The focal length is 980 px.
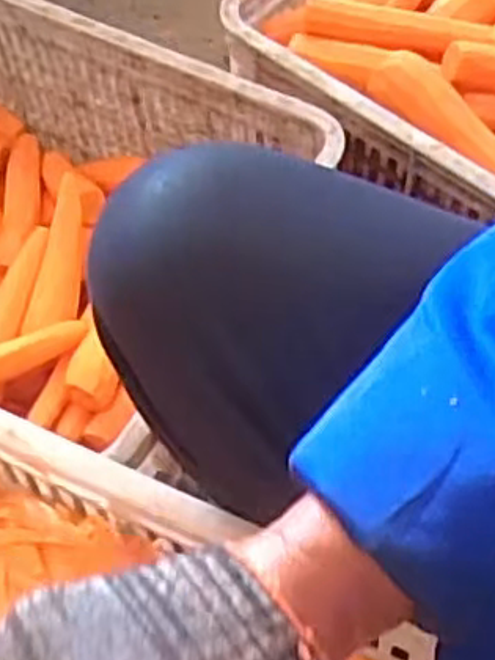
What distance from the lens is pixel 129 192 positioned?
1.528 ft

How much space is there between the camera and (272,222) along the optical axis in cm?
45.1

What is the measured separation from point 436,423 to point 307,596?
0.07 m

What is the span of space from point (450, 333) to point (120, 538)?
0.32m

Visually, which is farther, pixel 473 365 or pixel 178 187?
pixel 178 187

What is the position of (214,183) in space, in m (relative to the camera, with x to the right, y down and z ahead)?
(-0.015, -0.068, 0.450)

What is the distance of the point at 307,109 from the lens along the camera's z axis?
2.520 ft

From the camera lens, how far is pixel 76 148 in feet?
3.31

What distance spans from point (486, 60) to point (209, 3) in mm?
588

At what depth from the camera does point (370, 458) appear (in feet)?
1.09

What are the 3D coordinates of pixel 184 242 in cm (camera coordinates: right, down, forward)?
(-2.9, -4.1, 45.5)

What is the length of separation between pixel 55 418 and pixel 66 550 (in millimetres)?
235

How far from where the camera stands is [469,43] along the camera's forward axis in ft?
2.59

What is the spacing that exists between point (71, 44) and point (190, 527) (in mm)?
497

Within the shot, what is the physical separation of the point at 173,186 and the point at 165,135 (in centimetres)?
45.6

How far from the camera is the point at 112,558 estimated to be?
59.9 centimetres

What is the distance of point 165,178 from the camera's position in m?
0.46

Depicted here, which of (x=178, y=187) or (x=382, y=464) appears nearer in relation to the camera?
(x=382, y=464)

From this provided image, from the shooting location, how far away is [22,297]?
85.3cm

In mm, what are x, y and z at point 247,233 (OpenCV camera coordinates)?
(0, -45, 453)
